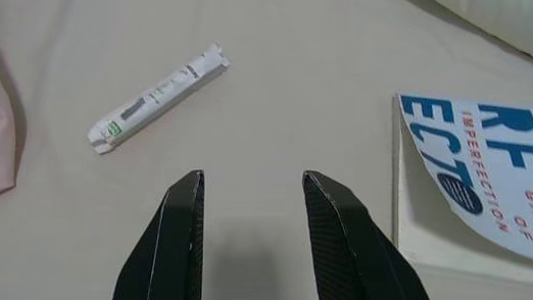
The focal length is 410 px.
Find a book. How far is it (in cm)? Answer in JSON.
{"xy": [472, 186], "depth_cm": 28.9}
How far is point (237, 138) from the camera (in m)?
0.363
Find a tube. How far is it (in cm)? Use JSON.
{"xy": [158, 97], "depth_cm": 37.0}
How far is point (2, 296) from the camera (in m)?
0.318
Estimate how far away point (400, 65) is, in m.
0.385
